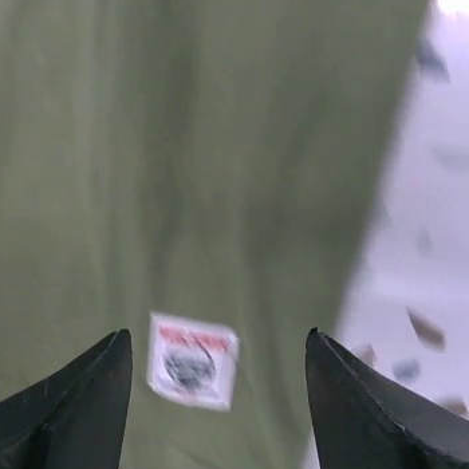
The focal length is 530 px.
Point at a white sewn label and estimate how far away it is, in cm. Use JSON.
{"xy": [192, 354], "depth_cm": 25.5}
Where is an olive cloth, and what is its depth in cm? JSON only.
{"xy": [162, 125], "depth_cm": 21.9}
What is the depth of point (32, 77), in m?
0.236
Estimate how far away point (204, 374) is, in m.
0.257
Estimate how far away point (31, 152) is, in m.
0.251
